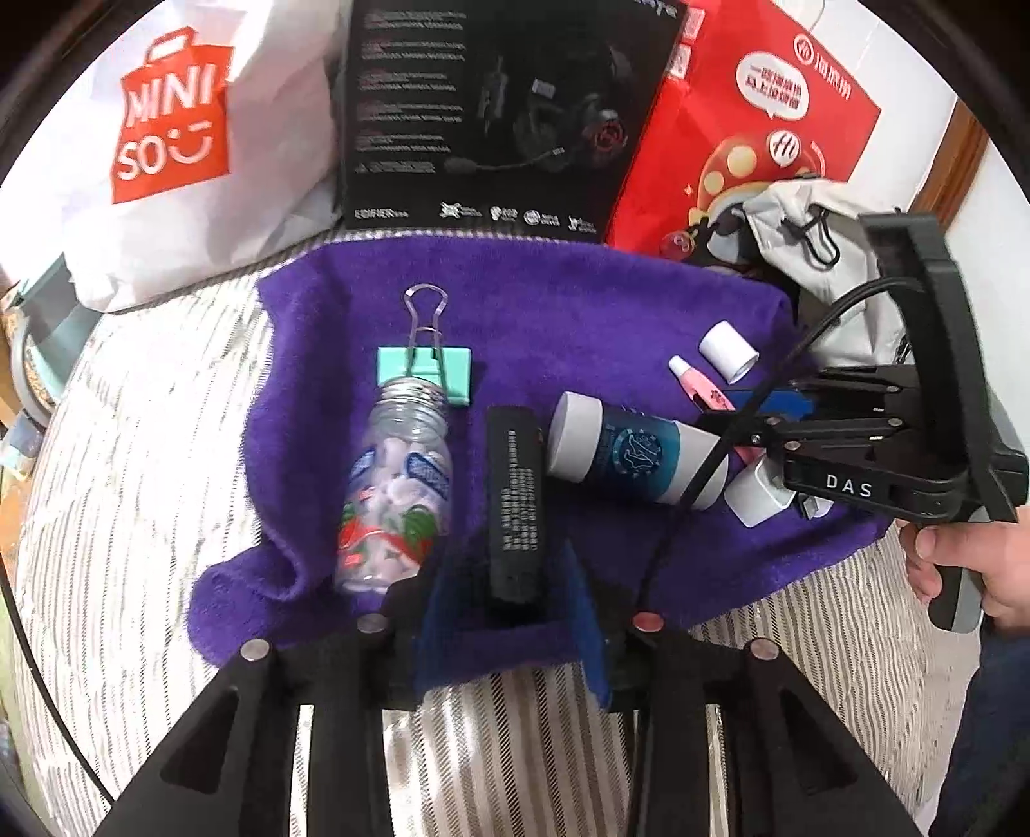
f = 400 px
Looking at the picture, what's the actual width of the black bar, in centimetres? No need to be exact.
2 cm
For this image, determine the depth of the black bar. Answer in centimetres. No need to be exact.
14 cm
